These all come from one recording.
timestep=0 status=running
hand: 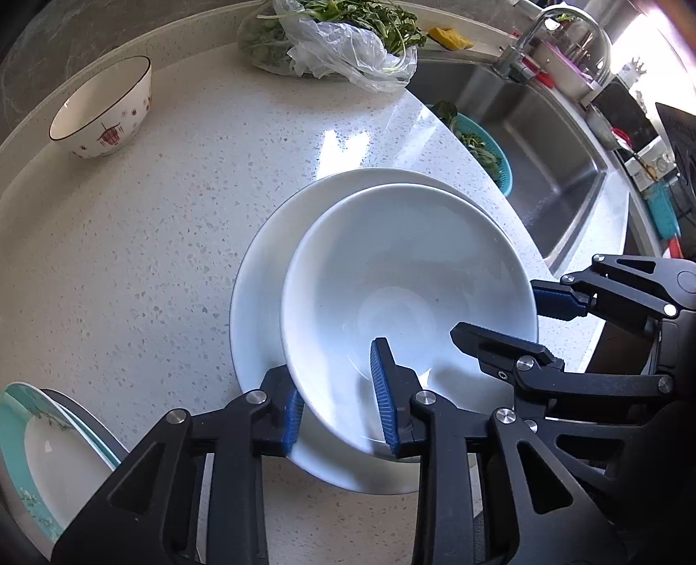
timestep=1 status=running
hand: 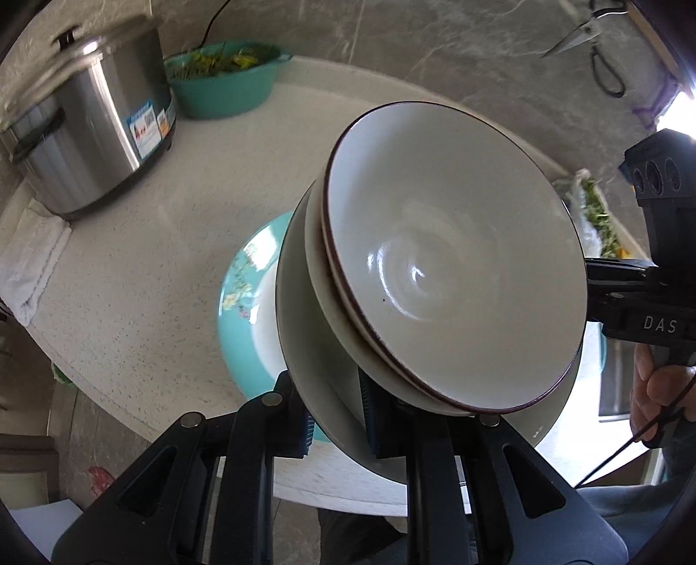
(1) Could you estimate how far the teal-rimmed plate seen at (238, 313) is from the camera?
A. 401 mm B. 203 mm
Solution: B
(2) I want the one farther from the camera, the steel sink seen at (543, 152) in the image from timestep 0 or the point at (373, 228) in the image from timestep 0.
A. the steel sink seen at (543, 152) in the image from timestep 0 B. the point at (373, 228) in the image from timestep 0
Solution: A
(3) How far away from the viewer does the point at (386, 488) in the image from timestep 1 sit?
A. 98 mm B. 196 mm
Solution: B
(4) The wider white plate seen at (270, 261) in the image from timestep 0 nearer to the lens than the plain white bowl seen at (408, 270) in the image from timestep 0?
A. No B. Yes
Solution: B
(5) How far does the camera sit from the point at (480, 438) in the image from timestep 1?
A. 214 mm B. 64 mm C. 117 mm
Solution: B
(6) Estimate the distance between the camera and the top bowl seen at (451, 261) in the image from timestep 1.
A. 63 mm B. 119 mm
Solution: B
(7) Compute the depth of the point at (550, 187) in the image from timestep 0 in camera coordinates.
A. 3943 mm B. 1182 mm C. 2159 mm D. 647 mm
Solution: D
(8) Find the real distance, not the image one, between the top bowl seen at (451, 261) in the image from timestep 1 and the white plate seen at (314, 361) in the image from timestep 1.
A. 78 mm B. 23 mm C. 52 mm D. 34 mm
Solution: A
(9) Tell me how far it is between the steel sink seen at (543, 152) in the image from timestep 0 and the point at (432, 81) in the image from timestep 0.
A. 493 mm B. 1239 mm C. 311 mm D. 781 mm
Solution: A
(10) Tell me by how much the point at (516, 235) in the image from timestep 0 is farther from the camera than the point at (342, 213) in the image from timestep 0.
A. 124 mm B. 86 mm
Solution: A
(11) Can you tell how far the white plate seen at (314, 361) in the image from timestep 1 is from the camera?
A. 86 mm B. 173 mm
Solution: A
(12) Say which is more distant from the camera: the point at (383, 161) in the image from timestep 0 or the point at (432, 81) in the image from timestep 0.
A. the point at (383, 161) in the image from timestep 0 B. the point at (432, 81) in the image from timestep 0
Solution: B
